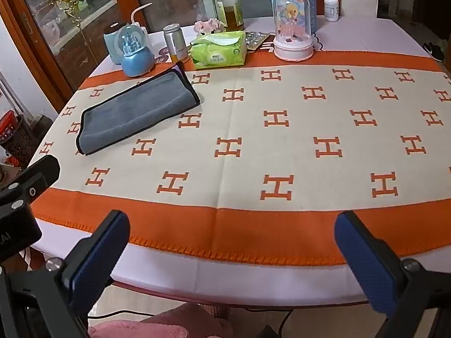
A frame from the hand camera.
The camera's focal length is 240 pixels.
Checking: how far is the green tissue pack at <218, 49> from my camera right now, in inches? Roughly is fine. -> around 23 inches
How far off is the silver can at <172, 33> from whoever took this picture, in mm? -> around 609 millimeters
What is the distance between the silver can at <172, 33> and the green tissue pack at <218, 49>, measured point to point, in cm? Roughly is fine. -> around 15 centimeters
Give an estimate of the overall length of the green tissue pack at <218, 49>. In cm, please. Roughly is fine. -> around 15 centimeters
